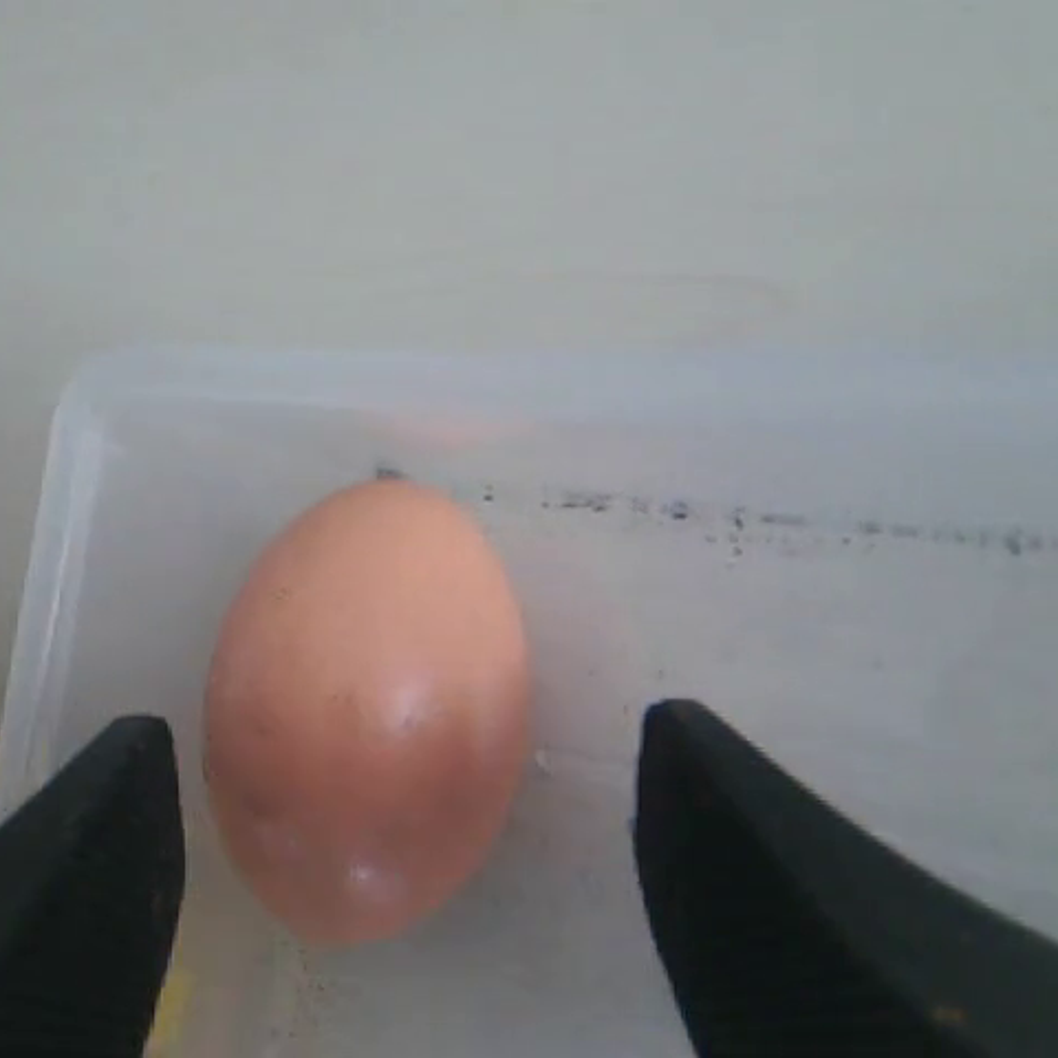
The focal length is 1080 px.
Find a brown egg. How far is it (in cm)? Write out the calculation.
Pixel: (366, 737)
Endpoints: (366, 483), (366, 940)
Size in the image = 940 − 483 = 457 px
True size ≈ 5.9 cm
Depth = focal length × true size / size in the image = 1080 × 5.9 / 457 = 13.9 cm
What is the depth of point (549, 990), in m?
0.16
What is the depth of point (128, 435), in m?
0.22
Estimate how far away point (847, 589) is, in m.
0.14
